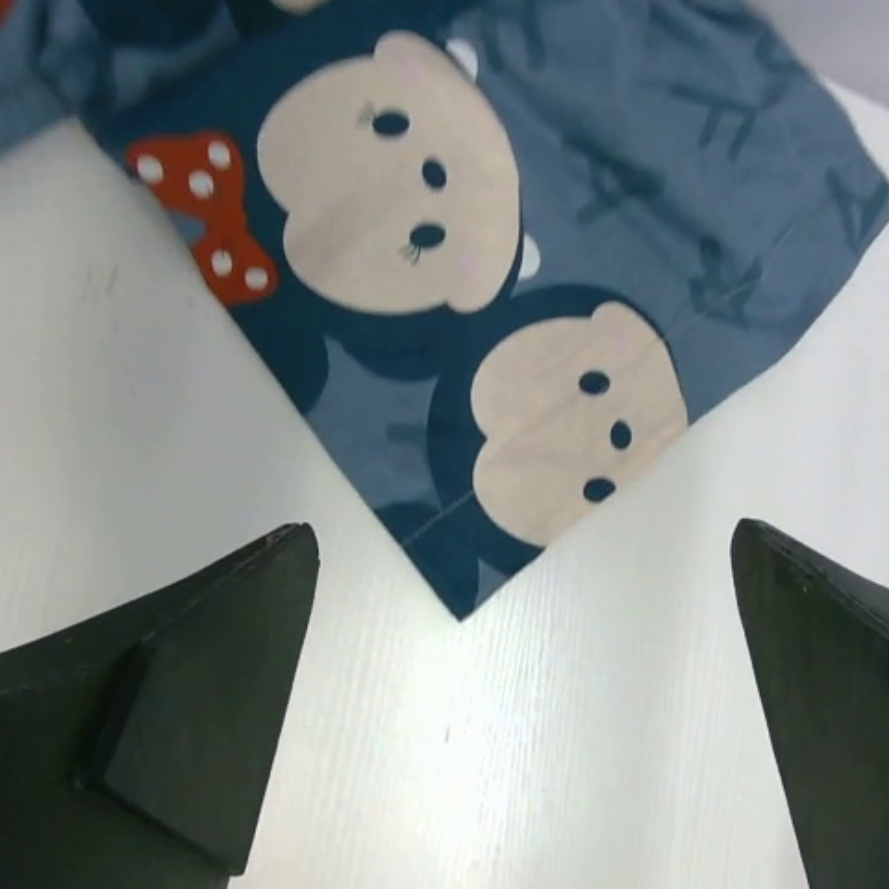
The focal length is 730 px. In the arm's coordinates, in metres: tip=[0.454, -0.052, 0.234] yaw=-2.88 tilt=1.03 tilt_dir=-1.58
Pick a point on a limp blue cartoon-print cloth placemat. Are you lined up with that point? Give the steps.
Limp blue cartoon-print cloth placemat: at (510, 232)
Spot straight below the gripper: (345, 526)
Gap right in the picture ≈ 0.082 m
Gap up in the picture ≈ 0.155 m
Picture right, in the arm's axes = (cos(yaw), sin(yaw)) = (cos(-2.88), sin(-2.88)) = (-0.966, -0.259)
Picture up, in the arm's axes = (-sin(yaw), cos(yaw)) = (0.259, -0.966)
Move = gap right * picture right + gap up * picture up = 0.082 * (-0.966, -0.259) + 0.155 * (0.259, -0.966) = (-0.039, -0.171) m
Goal = tip + move = (0.454, -0.052) + (-0.039, -0.171) = (0.415, -0.223) m
Length of the move = sqrt((-0.039)^2 + (-0.171)^2) = 0.175 m
Lined up (within 0.02 m)? 0.175 >= 0.02, so no
